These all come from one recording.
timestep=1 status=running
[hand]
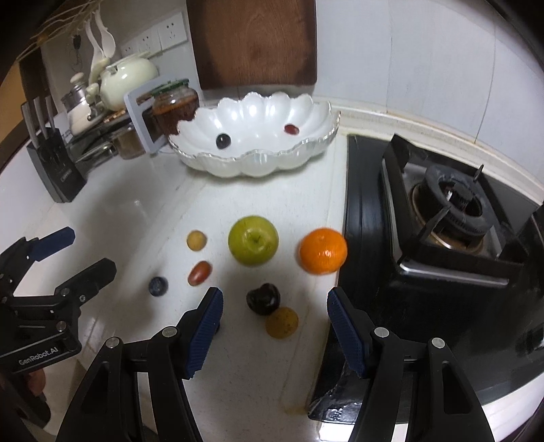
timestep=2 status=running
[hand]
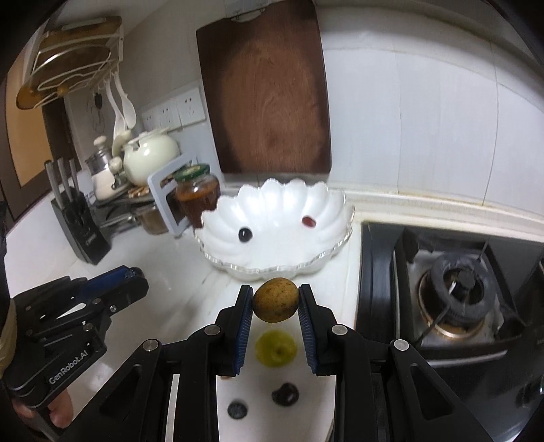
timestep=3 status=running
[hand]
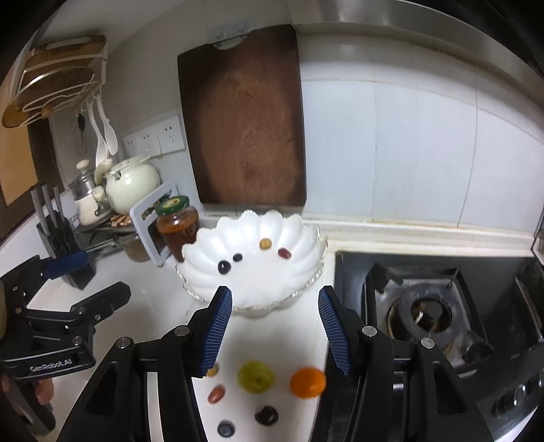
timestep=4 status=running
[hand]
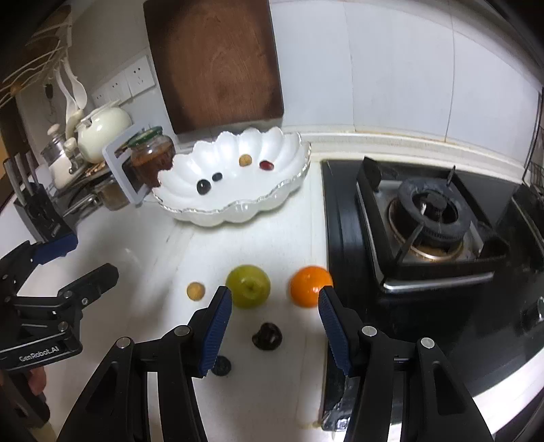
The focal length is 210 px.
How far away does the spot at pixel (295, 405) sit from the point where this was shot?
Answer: Roughly 14.7 centimetres.
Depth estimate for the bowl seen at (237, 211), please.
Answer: Roughly 25.9 centimetres.
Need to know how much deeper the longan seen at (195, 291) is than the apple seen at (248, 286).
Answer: Roughly 3.0 centimetres.
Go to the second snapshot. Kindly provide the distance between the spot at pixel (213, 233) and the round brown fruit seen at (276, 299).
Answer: Roughly 31.3 centimetres.
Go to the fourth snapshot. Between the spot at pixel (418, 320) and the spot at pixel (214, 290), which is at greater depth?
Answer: The spot at pixel (214, 290).
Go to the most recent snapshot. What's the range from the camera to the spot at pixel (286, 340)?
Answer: Roughly 19.5 centimetres.
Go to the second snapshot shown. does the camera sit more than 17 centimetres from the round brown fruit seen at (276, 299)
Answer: Nope.
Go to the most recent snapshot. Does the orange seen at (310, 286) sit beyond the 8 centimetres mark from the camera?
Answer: Yep.
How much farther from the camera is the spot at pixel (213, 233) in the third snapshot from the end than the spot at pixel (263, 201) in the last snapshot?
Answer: 13.1 centimetres.
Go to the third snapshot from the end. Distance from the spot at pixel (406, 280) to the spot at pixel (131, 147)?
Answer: Roughly 59.6 centimetres.
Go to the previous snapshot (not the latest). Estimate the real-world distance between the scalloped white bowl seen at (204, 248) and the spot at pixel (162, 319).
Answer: Roughly 18.1 centimetres.
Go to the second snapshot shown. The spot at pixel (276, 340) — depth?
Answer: Roughly 20.4 centimetres.
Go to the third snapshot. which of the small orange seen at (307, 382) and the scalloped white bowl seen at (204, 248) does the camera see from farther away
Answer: The scalloped white bowl.
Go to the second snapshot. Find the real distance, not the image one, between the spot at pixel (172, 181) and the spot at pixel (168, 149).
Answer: Roughly 8.9 centimetres.
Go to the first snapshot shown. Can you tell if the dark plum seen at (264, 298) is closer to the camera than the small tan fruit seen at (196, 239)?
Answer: Yep.
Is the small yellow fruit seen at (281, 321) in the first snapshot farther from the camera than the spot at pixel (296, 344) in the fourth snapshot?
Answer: Nope.
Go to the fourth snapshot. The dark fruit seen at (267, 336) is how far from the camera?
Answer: Roughly 18.1 centimetres.
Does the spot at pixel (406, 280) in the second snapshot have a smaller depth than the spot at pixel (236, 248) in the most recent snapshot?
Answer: Yep.
